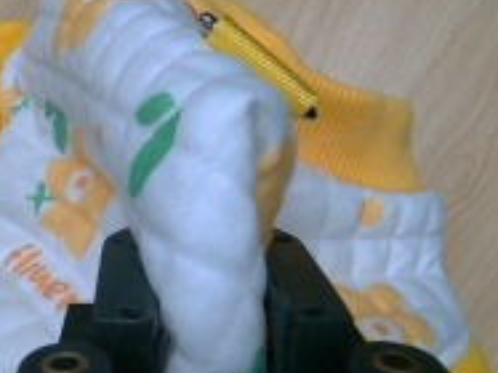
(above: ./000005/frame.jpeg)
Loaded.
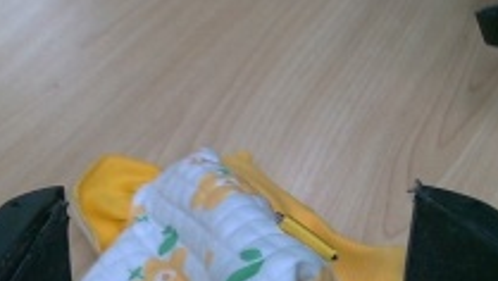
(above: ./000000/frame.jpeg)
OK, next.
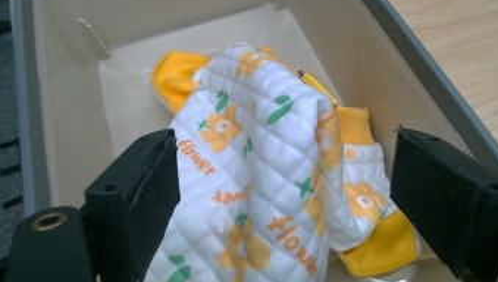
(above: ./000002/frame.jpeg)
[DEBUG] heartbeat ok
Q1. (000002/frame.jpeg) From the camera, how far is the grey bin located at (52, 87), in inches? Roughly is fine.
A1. 7 inches.

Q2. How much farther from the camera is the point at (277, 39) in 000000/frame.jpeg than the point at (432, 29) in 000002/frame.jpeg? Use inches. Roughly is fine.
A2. 3 inches.

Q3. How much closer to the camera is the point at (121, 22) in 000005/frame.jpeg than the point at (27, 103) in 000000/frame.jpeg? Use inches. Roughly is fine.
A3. 8 inches.

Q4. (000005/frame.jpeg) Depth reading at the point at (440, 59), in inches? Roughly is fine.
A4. 14 inches.

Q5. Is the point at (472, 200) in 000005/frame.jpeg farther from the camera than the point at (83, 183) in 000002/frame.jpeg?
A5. Yes.

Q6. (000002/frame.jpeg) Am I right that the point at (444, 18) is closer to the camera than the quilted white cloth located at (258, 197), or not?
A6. No.

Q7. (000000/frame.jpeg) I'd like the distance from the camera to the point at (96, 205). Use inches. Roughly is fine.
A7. 10 inches.

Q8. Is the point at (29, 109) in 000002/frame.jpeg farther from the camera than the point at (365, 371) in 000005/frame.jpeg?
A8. Yes.

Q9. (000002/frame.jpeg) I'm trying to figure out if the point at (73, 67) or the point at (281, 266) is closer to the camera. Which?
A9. The point at (281, 266).

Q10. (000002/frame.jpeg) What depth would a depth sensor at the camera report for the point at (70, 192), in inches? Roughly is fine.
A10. 6 inches.

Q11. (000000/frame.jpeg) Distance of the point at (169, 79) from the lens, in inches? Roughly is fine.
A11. 13 inches.

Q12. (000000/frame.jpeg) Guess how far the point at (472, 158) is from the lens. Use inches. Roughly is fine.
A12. 12 inches.

